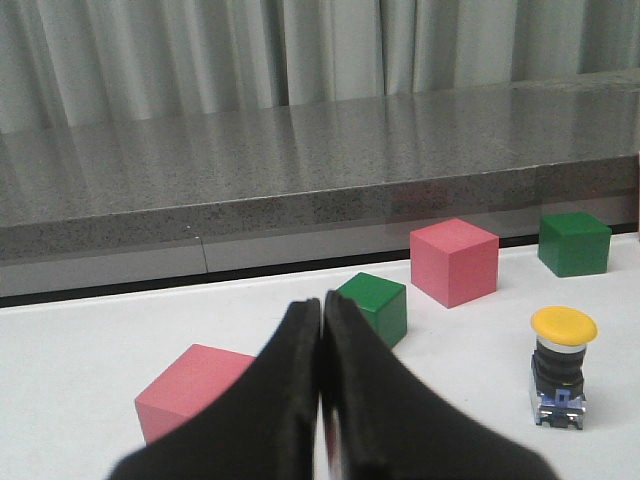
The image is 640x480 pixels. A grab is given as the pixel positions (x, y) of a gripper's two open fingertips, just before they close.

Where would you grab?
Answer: [[511, 350], [612, 371]]

